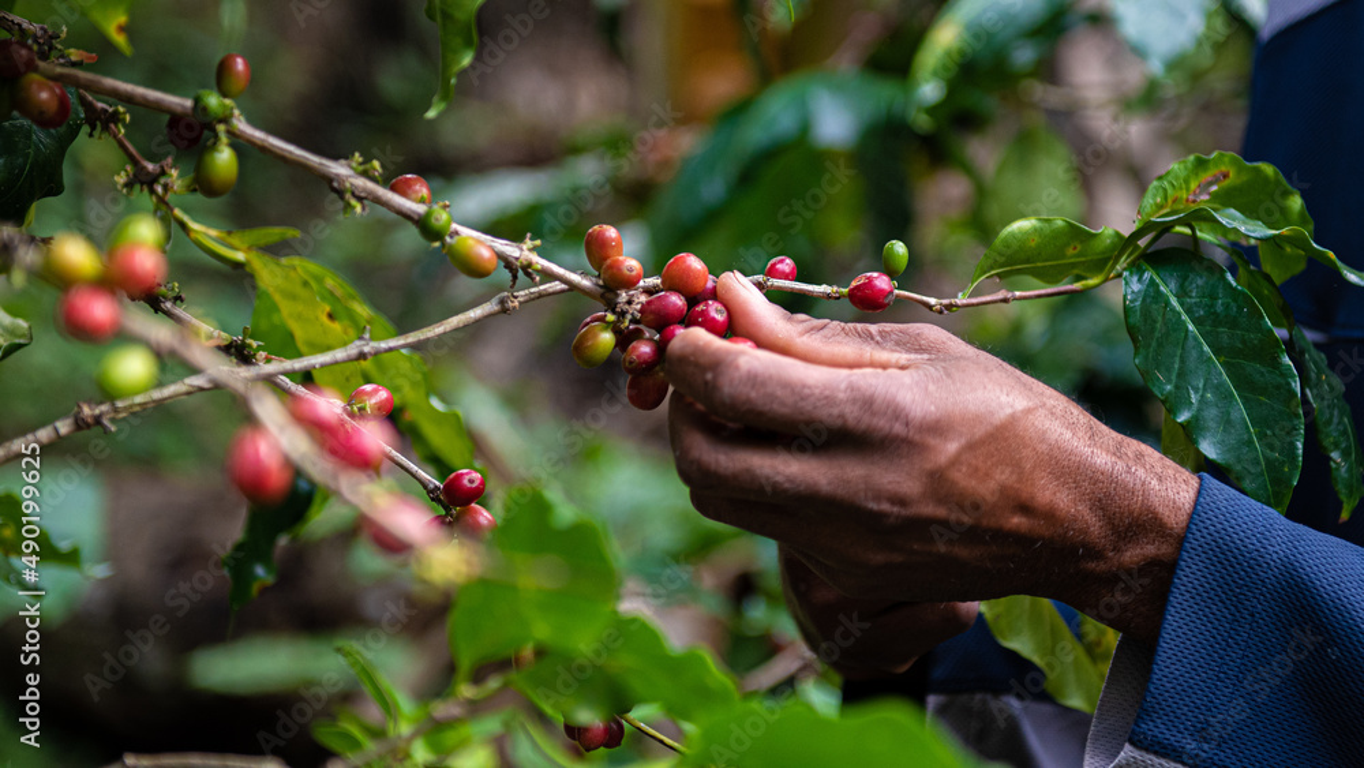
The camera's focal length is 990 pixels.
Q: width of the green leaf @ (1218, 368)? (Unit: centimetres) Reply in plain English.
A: The green leaf @ (1218, 368) has a width of 3.8 centimetres.
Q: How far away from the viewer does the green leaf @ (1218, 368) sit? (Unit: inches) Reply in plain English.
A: Along the camera's viewing axis, the green leaf @ (1218, 368) is 11.1 inches out.
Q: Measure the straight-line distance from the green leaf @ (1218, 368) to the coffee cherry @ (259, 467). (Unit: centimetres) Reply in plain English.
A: distance from the green leaf @ (1218, 368) to the coffee cherry @ (259, 467) is roughly 25.3 centimetres
